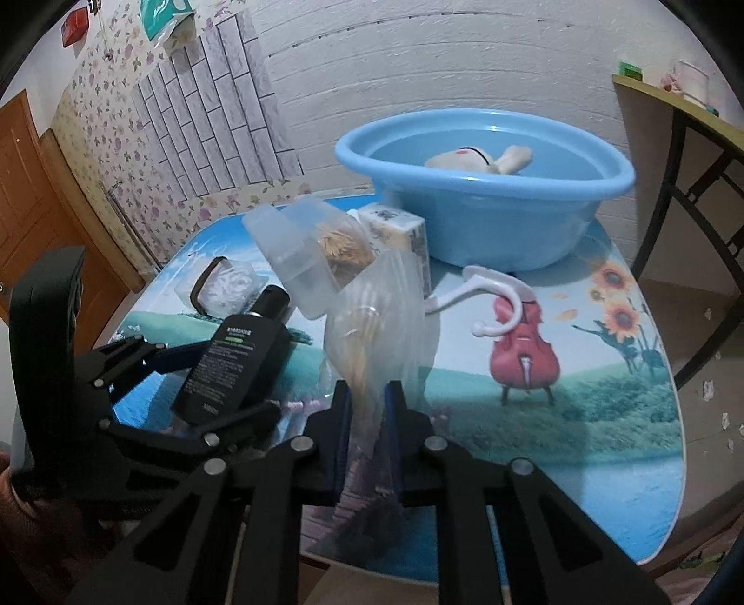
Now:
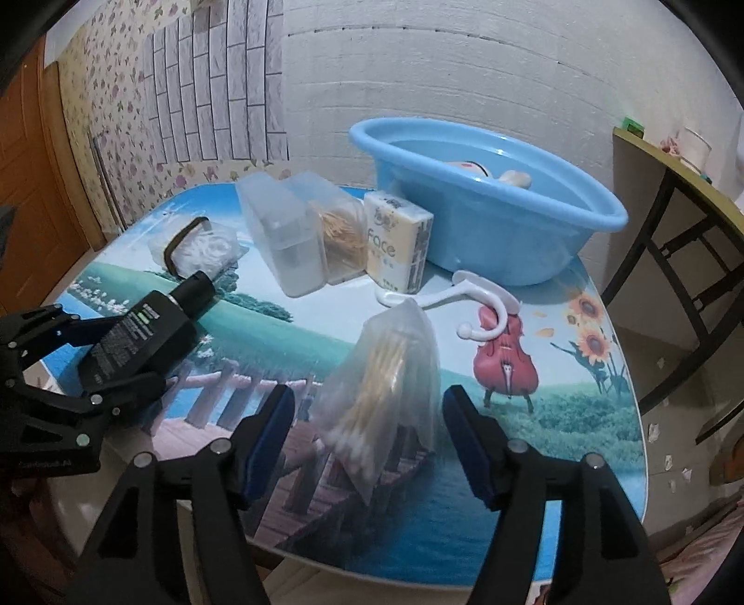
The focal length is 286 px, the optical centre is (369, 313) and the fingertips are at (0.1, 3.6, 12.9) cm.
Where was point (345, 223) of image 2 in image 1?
[350, 239]
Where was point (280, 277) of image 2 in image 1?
[297, 303]
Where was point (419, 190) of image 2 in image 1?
[412, 196]
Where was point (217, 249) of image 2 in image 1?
[238, 284]
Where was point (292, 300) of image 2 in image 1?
[311, 322]
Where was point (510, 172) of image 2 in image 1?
[511, 149]
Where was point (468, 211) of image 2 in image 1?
[464, 208]
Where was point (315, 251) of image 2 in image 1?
[323, 274]
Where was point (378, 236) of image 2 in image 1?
[378, 249]
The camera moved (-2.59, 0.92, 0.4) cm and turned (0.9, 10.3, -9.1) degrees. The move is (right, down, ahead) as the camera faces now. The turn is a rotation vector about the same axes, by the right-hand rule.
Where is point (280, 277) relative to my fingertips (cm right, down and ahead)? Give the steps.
In image 1: (297, 303)
Lens distortion: small
Corrected for the turn = (297, 303) rotated by (-0.9, -10.3, 9.1) degrees = (242, 291)
Disparity in x = 242 - 280 = -38 px
Pixels from centre = 242 - 369 = -127 px
Depth = (focal length * move right - pixels from centre * move ahead) / disparity = (286 * (-2.59) - (-127) * 0.4) / (-38) = (-740.74 - (-50.8)) / (-38) = -689.94 / (-38) = 18.2 cm
Right of the camera ~ -5.8 cm
Down from the camera ~ -2.4 cm
From the fingertips = (right, down, depth) - fingertips = (-5.8, -2.4, 18.2) - (0.1, 3.6, 12.9) = (-5.9, -6.0, 5.3) cm
Between the fingers? no
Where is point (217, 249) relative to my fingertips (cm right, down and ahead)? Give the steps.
In image 1: (238, 284)
Lens distortion: too large to triangulate
Estimated depth ~ 20.6 cm
Right of the camera ~ -12.4 cm
Down from the camera ~ -5.3 cm
From the fingertips = (right, down, depth) - fingertips = (-12.4, -5.3, 20.6) - (0.1, 3.6, 12.9) = (-12.5, -8.9, 7.7) cm
Between the fingers? no
